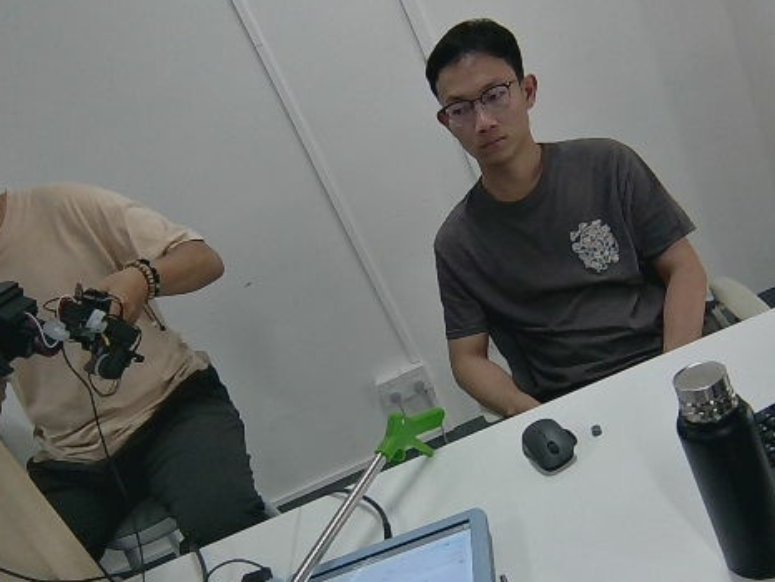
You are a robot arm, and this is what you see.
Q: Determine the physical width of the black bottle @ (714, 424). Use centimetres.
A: about 6.4 cm
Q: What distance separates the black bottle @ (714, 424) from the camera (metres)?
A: about 0.698 m
